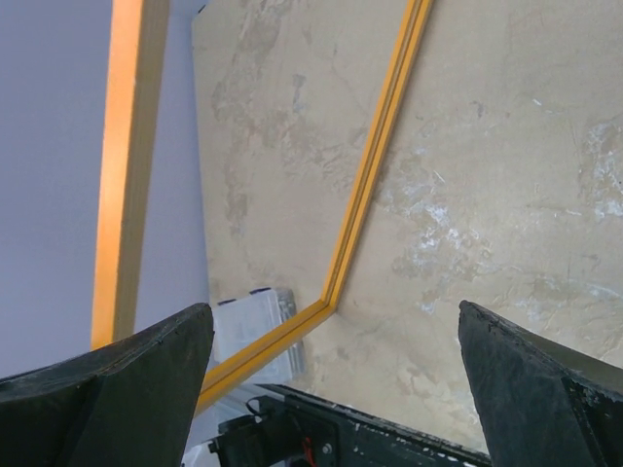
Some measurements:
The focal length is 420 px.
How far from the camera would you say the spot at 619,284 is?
Approx. 0.304 m

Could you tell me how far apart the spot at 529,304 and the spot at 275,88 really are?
Approx. 0.481 m

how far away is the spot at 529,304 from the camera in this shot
Approx. 0.360 m

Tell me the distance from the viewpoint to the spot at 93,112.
Approx. 0.789 m

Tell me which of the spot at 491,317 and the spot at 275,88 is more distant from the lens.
The spot at 275,88

